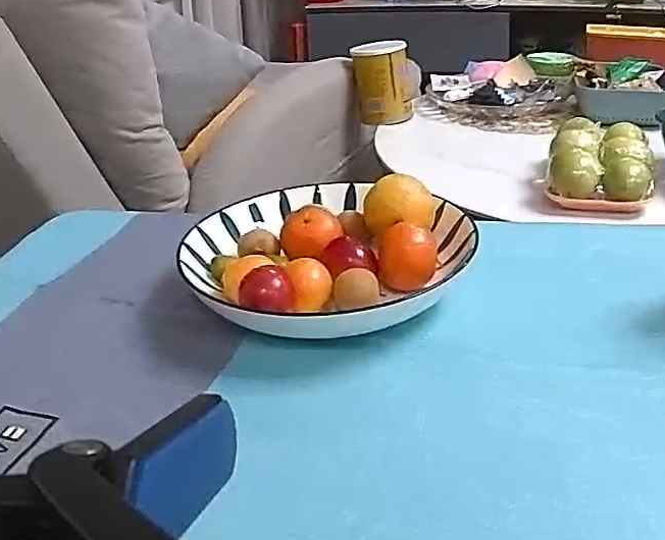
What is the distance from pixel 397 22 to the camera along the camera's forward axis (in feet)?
7.981

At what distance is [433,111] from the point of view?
1.210 metres

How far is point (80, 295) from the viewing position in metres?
0.487

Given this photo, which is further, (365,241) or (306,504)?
(365,241)

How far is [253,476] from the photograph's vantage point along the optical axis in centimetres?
32.7

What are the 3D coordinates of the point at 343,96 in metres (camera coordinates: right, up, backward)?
(0.013, 0.266, -1.143)

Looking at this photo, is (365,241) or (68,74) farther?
(68,74)

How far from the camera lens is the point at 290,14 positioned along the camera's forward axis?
8.580 feet

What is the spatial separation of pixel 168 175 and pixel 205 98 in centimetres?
15.1

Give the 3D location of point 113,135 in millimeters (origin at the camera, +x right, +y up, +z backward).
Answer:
(-230, 136, -756)

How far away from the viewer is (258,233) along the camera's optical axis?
480 millimetres

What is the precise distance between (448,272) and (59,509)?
1.241 feet

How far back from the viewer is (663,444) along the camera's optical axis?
12.35 inches

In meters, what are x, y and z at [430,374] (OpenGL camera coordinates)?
(0.050, -0.054, -0.386)

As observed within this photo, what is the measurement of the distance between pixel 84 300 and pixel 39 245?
0.111 metres

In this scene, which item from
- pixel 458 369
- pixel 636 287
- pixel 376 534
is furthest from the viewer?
pixel 636 287

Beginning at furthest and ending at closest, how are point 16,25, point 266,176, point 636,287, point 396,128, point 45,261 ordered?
point 396,128 > point 266,176 > point 16,25 > point 45,261 > point 636,287

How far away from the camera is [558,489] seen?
300 millimetres

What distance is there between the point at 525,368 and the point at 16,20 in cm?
56.2

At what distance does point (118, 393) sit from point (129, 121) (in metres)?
0.442

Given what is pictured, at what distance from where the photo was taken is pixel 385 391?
1.234 feet

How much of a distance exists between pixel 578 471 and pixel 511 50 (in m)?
2.345

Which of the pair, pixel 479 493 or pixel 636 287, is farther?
pixel 636 287
